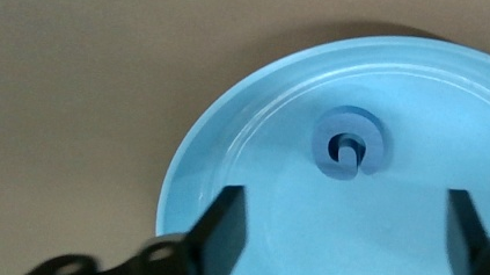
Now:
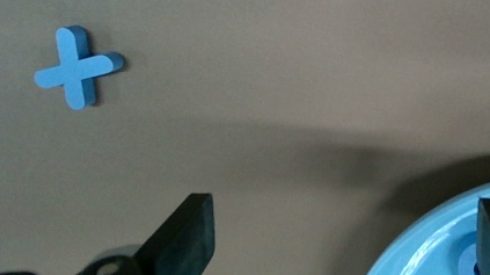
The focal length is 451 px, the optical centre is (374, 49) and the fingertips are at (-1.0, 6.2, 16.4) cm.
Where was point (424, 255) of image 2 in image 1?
[275, 111]
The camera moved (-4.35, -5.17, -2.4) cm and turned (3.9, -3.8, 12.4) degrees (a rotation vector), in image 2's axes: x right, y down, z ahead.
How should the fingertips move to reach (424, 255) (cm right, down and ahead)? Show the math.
In image 1: (275, 111)
Lens distortion: small
Without the rotation = (275, 111) rotated by (-3.9, 3.8, -12.4) degrees = (324, 158)
Parallax in x = 324 - 424 = -100 px
Pixels from centre = 324 - 374 = -50 px
Depth = (focal length * move right - pixels from centre * move ahead) / parallax = (451 * (-4.35) - (-50) * (-2.4)) / (-100) = (-1961.85 - 120) / (-100) = -2081.85 / (-100) = 20.8 cm
Right of the camera = (x - centre x) * depth / focal length = (424 - 374) * 20.8 / 451 = 2.3 cm
Down from the camera = (y - centre y) * depth / focal length = (255 - 49) * 20.8 / 451 = 9.5 cm
Offset = (right, down, depth) - fingertips = (2.3, 9.5, 20.8) - (-1.0, 6.2, 16.4) = (3.3, 3.3, 4.4) cm
Between the fingers? no
